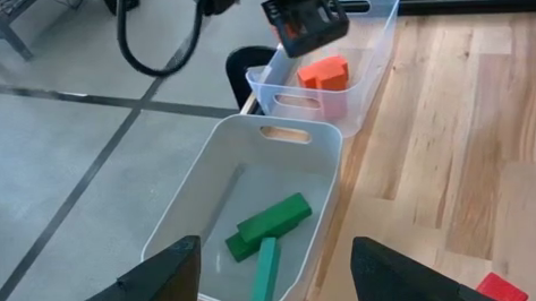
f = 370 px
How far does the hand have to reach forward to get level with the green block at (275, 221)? 0.241 meters.
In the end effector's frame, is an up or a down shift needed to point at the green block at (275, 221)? Down.
